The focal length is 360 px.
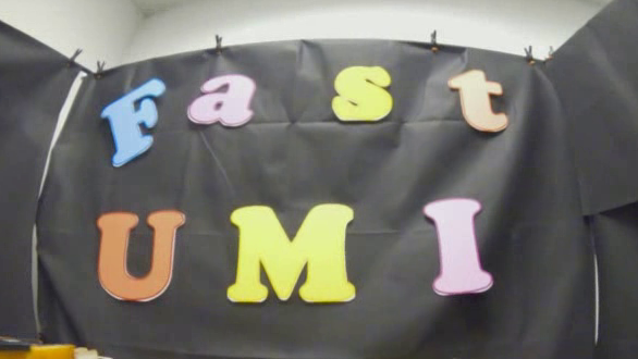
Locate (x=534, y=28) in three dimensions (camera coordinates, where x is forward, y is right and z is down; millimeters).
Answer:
(1343, 981, -926)

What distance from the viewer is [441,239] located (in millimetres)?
902

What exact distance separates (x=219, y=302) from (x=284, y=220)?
0.320 m

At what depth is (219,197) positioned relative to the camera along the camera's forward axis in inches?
39.47

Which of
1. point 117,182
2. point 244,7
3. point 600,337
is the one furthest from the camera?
point 244,7

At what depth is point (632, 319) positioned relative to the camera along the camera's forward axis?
1.859 feet

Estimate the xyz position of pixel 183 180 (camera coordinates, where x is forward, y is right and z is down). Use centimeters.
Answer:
(102.9, -41.9, -1.5)

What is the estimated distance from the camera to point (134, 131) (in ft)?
3.583

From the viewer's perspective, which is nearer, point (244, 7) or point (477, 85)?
point (477, 85)

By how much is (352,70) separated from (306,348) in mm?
1009

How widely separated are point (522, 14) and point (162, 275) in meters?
2.035

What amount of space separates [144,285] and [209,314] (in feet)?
0.766

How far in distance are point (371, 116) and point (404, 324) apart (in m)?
0.711

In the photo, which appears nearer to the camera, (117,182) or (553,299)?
(553,299)

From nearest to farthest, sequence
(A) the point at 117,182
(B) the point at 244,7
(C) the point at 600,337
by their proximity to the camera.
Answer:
(C) the point at 600,337, (A) the point at 117,182, (B) the point at 244,7

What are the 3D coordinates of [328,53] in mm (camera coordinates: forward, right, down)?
(1203, 18, -525)

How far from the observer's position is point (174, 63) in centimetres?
119.9

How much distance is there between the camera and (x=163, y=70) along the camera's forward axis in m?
1.189

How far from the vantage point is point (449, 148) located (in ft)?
3.326

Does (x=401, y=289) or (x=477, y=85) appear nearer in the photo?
(x=401, y=289)

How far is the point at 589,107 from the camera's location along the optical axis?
2.862 ft

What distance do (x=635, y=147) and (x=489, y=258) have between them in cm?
57.3

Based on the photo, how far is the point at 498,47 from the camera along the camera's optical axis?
4.101 feet
